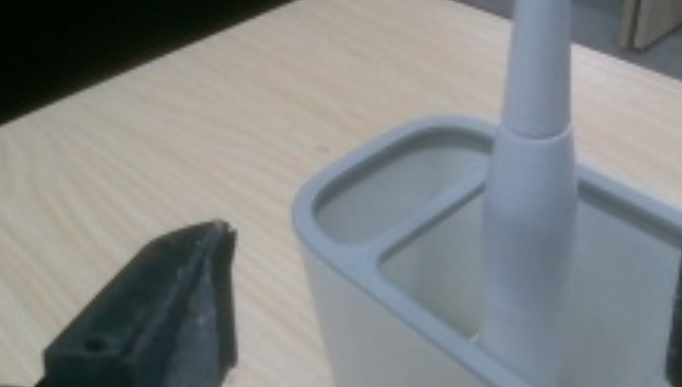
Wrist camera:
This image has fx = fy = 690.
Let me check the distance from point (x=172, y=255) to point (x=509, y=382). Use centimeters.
Roughly 8.9 cm in a straight line.
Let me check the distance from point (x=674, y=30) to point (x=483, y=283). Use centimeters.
Roughly 208.4 cm in a straight line.
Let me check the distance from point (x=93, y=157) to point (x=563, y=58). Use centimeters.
Roughly 35.7 cm in a straight line.
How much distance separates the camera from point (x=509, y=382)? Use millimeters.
Depth: 147 mm.
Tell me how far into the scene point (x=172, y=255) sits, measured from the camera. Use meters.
It's about 0.087 m away.
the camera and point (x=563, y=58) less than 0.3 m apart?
Yes.
